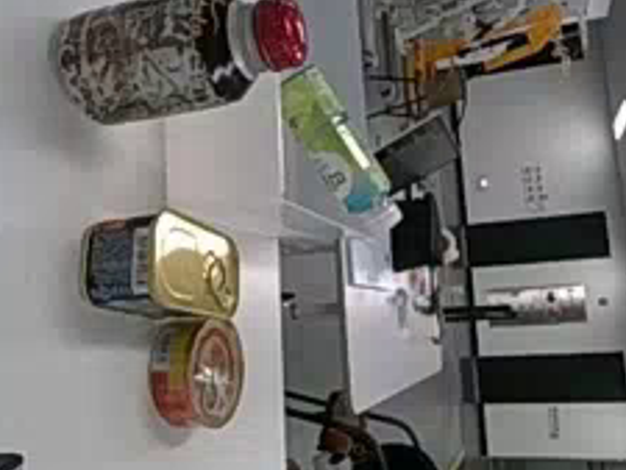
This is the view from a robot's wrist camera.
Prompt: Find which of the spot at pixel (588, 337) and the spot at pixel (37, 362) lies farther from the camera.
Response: the spot at pixel (588, 337)

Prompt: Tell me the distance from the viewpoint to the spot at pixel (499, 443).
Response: around 911 cm

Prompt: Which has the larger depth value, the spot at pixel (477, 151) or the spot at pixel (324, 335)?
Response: the spot at pixel (477, 151)

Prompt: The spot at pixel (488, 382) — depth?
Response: around 912 cm

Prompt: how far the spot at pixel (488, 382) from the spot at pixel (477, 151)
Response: around 348 cm

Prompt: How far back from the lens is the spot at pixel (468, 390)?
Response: around 921 cm

